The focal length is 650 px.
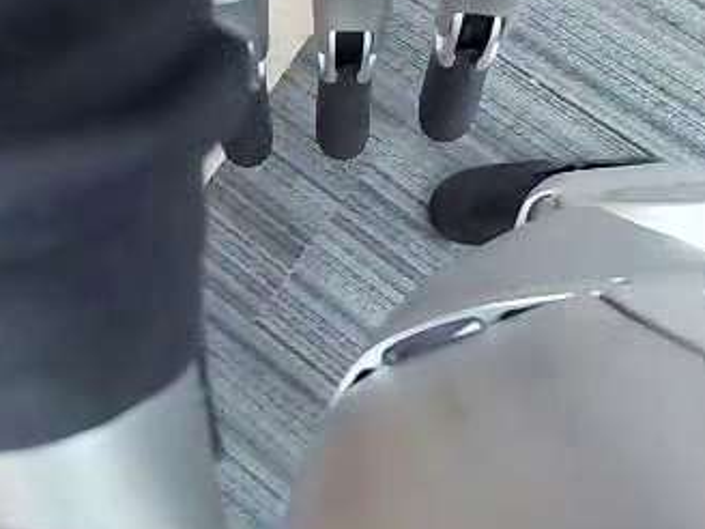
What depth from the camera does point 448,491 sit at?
0.102 metres

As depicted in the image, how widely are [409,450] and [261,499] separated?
1.757 ft

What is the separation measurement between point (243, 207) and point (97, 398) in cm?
57.4

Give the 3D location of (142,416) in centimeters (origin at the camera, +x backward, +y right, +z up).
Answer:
(-5.8, -2.0, -1.4)

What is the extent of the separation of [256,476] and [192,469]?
0.574m

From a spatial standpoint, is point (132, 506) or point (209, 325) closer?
point (132, 506)

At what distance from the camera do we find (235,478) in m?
0.606

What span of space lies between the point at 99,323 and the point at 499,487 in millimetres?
72

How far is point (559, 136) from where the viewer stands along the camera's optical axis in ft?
1.954

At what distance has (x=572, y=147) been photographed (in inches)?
23.38

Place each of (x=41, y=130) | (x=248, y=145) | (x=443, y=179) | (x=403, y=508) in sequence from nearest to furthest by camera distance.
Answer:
(x=41, y=130) < (x=403, y=508) < (x=248, y=145) < (x=443, y=179)

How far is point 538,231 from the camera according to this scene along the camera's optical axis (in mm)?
221

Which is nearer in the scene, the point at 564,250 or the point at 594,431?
the point at 594,431

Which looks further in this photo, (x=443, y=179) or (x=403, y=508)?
(x=443, y=179)

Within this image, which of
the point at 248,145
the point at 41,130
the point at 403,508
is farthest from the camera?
the point at 248,145

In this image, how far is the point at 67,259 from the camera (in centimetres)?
4.8

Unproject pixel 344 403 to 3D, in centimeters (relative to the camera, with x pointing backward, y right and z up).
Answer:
(-12.8, -0.2, -2.7)

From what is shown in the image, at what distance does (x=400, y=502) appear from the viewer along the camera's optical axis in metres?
0.102

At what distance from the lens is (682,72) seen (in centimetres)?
58.9

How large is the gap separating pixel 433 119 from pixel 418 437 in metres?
0.109

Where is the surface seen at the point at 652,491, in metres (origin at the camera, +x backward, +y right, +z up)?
(-0.099, 0.043, -0.033)

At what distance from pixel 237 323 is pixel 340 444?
50.9 cm

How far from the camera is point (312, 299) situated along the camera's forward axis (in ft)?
1.993
